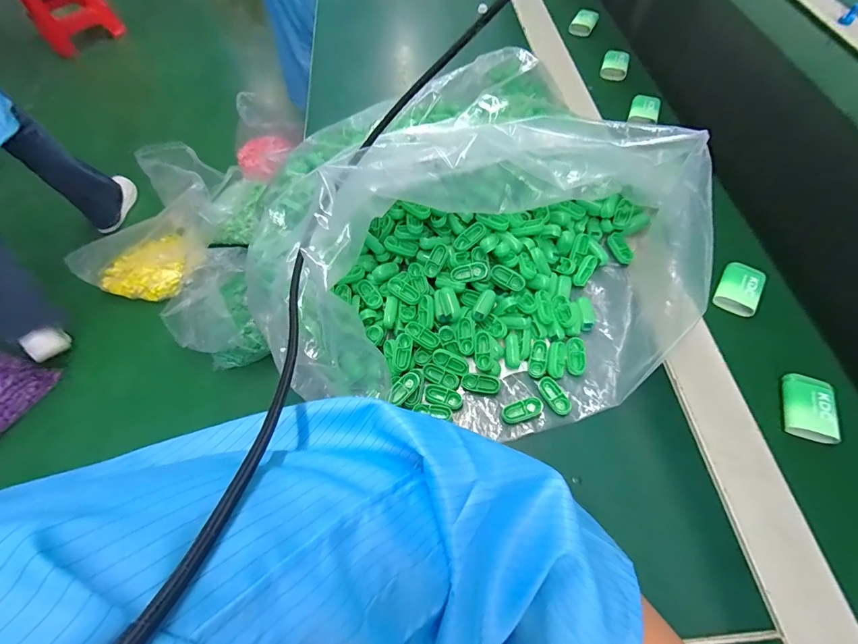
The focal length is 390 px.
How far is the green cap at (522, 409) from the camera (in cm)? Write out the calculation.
Edge pixels: (501, 418), (543, 404)
Real span ≈ 3.7 cm
Apparent span = √((543 − 501)² + (418 − 404)²) = 44 px
Distance = focal length × real span ÷ apparent span = 390 × 3.7 ÷ 44 = 32.8 cm
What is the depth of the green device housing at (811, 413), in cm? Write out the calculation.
Edge pixels: (811, 377), (811, 441)
Real span ≈ 5.2 cm
Apparent span = 441 − 377 = 64 px
Distance = focal length × real span ÷ apparent span = 390 × 5.2 ÷ 64 = 31.7 cm
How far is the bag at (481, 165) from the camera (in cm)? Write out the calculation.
Edge pixels: (246, 255), (713, 255)
Real span ≈ 38.6 cm
Apparent span = 713 − 246 = 467 px
Distance = focal length × real span ÷ apparent span = 390 × 38.6 ÷ 467 = 32.2 cm
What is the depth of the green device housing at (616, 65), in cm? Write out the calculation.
Edge pixels: (618, 50), (611, 81)
Real span ≈ 4.8 cm
Apparent span = √((618 − 611)² + (81 − 50)²) = 32 px
Distance = focal length × real span ÷ apparent span = 390 × 4.8 ÷ 32 = 58.5 cm
